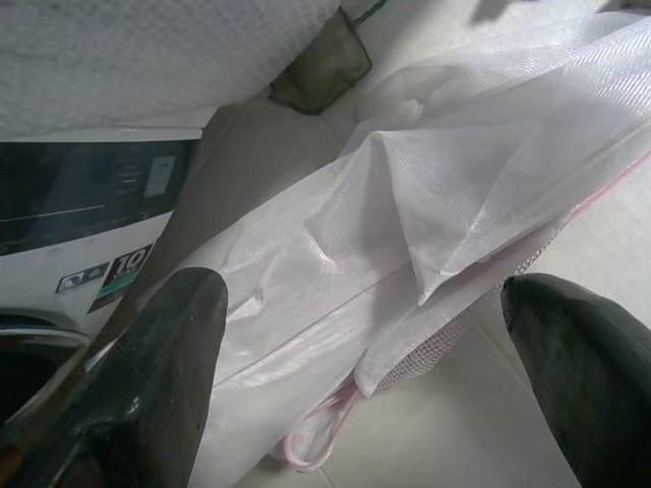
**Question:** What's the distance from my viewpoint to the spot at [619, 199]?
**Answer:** The distance from the camera to the spot at [619, 199] is 32.1 cm.

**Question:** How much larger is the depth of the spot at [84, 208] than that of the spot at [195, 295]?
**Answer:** Relative to the spot at [195, 295], the spot at [84, 208] is further back by 21.7 cm.

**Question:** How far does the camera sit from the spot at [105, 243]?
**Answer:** The distance between the lens and the spot at [105, 243] is 34.5 cm.

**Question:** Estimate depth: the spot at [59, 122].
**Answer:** From the look of it, the spot at [59, 122] is 20.8 cm from the camera.

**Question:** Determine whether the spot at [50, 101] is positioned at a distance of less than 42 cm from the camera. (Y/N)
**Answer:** Y

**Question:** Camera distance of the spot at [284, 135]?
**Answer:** From the lens, the spot at [284, 135] is about 46.2 cm away.

